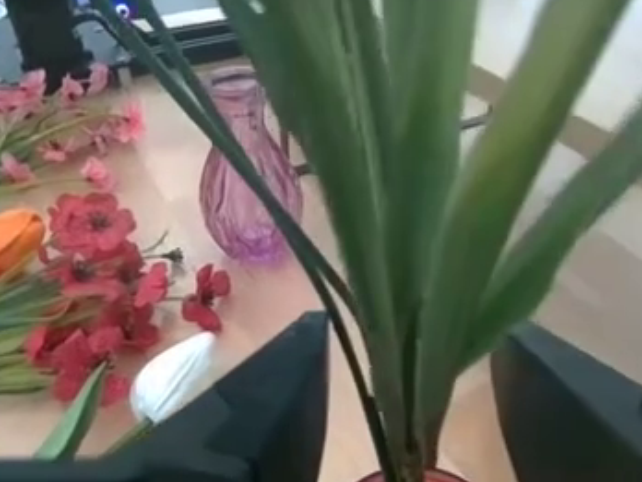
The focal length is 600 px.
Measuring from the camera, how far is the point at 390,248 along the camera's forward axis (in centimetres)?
8.6

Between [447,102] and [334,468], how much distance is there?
21.0 cm

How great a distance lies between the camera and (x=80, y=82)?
504mm

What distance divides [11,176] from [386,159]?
42.4 centimetres

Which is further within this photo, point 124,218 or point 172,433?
point 124,218

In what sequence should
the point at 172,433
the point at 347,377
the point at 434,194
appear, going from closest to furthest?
the point at 172,433
the point at 434,194
the point at 347,377

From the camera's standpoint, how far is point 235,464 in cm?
5.6

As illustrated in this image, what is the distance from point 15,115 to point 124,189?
0.12m

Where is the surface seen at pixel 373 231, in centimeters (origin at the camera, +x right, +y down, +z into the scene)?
(0.8, -0.1, 8.4)

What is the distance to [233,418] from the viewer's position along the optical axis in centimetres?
6.6

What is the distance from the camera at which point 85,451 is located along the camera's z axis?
266mm

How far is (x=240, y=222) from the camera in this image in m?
0.35

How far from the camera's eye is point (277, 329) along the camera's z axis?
324mm

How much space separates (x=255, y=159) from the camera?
0.34 metres

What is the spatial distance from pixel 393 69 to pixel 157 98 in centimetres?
52.6

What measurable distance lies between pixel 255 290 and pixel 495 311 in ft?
0.87

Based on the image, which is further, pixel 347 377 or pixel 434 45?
pixel 347 377

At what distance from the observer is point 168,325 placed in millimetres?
327

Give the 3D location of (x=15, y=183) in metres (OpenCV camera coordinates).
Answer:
(-0.217, -0.041, 0.440)

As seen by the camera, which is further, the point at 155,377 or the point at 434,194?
the point at 155,377

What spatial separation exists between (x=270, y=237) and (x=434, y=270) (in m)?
0.27

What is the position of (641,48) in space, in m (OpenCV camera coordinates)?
(0.132, -0.079, 0.237)

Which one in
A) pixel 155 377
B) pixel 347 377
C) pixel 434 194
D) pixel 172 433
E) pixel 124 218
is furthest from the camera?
pixel 124 218
